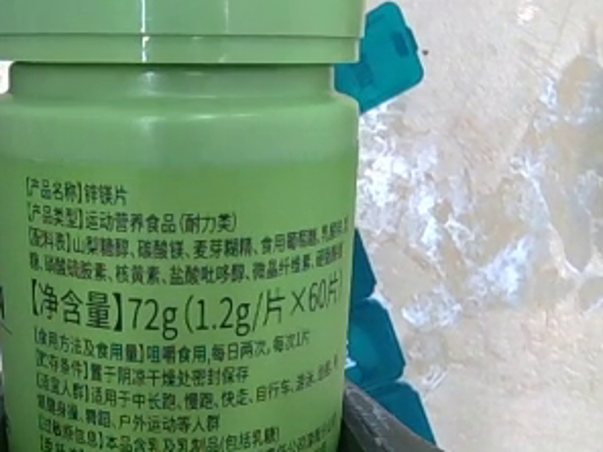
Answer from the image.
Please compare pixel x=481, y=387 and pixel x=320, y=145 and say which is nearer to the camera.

That would be pixel x=320, y=145.

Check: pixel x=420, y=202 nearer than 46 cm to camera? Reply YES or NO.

YES.

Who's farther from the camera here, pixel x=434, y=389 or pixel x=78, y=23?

Pixel x=434, y=389, it's more distant.

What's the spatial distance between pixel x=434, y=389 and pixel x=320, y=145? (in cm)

It comes to 21.5 cm.

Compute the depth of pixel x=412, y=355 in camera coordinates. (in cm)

29.4 cm, roughly.

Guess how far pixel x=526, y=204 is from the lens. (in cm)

31.4 cm from the camera.

